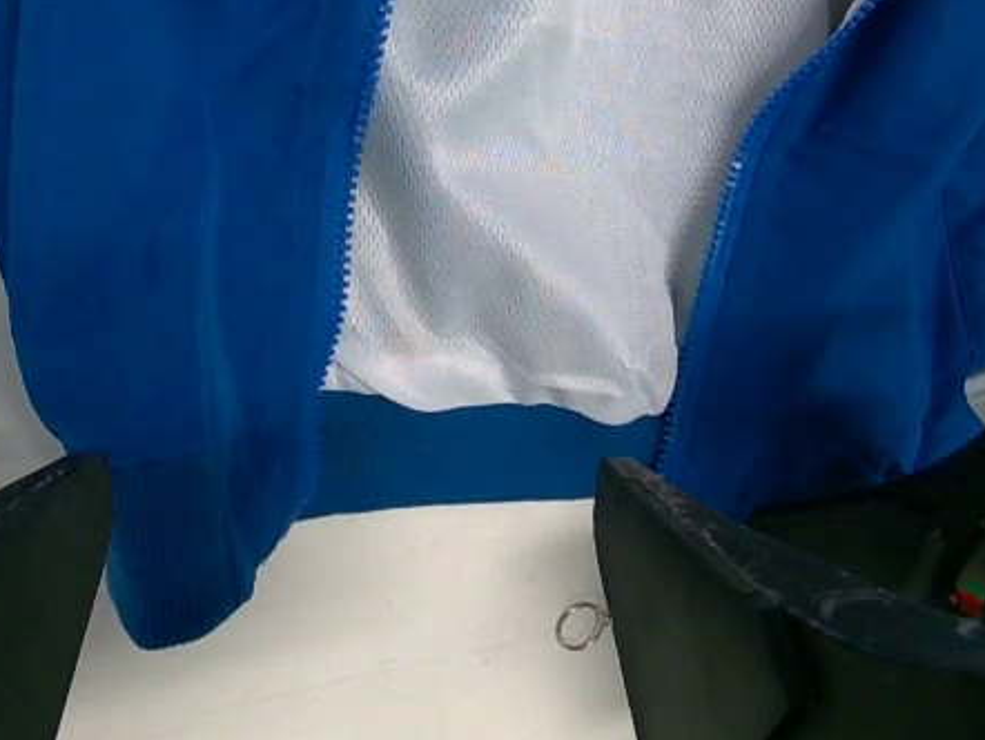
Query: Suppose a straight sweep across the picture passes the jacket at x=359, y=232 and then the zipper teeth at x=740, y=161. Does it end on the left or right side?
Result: right
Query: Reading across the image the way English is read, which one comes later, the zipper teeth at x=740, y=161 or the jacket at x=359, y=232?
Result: the zipper teeth
